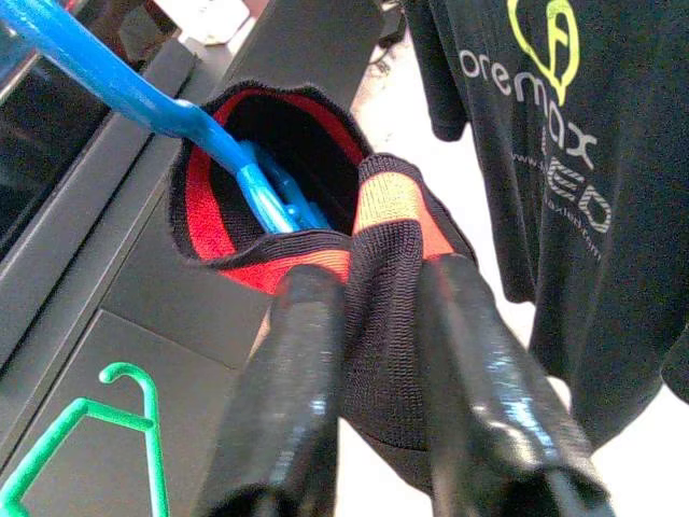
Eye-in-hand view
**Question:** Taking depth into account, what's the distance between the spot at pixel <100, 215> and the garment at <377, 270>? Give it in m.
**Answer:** 0.852 m

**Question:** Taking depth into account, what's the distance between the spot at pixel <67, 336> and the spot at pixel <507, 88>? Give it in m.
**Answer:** 0.653 m

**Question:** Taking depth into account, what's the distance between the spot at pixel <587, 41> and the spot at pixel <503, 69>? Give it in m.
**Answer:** 0.113 m

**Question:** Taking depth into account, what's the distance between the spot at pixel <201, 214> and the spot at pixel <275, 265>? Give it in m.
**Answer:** 0.042 m

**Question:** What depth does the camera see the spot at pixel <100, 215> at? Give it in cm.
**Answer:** 80.6 cm

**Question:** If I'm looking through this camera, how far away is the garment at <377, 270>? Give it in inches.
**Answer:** 3.9 in

